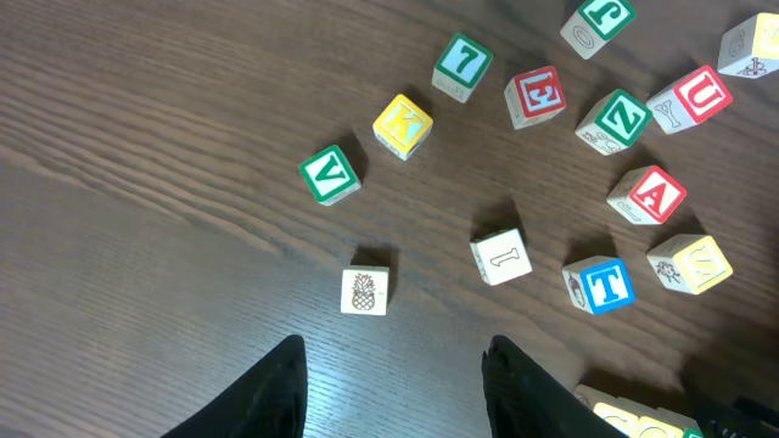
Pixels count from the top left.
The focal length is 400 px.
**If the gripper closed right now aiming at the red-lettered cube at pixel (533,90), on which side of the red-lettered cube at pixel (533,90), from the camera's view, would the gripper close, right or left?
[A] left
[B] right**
[A] left

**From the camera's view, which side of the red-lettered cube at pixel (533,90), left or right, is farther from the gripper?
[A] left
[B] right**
[B] right

